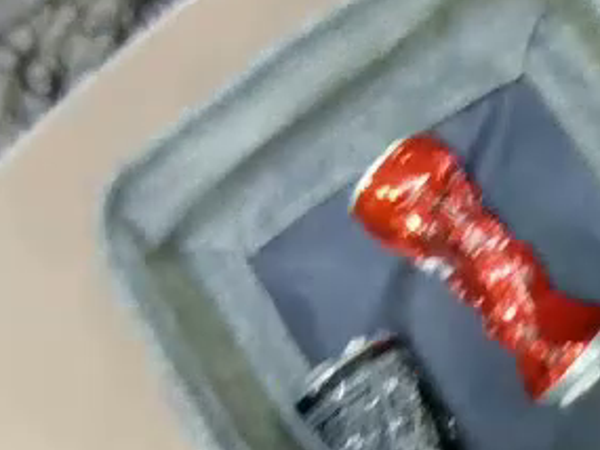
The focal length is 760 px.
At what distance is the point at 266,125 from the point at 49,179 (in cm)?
17.1

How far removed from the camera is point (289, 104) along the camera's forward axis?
32.0 centimetres

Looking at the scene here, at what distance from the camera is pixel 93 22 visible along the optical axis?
147.9 cm

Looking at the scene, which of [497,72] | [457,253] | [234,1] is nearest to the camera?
[457,253]

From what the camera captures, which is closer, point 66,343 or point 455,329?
point 455,329

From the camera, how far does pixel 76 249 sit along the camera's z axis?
41.8cm

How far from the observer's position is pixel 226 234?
1.197ft

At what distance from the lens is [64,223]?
16.65 inches

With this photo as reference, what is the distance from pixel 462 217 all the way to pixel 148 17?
49.76 inches

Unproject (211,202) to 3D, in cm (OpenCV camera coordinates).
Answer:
(-4.1, -1.0, 34.9)

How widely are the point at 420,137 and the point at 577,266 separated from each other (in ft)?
0.30

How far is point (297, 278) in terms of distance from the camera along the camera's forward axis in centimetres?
36.2

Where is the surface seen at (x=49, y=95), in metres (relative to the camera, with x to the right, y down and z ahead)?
(-0.514, -0.268, 1.496)

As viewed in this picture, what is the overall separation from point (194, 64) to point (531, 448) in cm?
26.2

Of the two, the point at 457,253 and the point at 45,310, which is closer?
the point at 457,253

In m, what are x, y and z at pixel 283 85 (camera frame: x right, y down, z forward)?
(-0.008, -0.057, 0.309)

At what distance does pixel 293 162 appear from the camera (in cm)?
35.3

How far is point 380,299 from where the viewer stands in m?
0.35

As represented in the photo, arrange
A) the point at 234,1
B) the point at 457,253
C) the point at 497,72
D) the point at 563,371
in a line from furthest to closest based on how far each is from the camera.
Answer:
1. the point at 234,1
2. the point at 497,72
3. the point at 457,253
4. the point at 563,371

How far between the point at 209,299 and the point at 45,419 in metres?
0.14

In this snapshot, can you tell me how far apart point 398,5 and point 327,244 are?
0.388ft

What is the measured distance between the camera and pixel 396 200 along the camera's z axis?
30.4 centimetres
